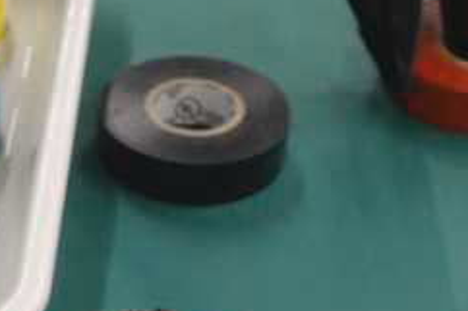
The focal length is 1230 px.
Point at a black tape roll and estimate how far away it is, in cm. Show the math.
Location: (196, 126)
Endpoints: (103, 120), (286, 140)
Apparent size = √((286 - 103)² + (140 - 120)²) = 184 px
Actual size ≈ 6.2 cm
Distance = focal length × actual size / apparent size = 1230 × 6.2 / 184 = 41.4 cm
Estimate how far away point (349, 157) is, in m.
0.437
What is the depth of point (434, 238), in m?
0.406
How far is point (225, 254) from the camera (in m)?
0.396
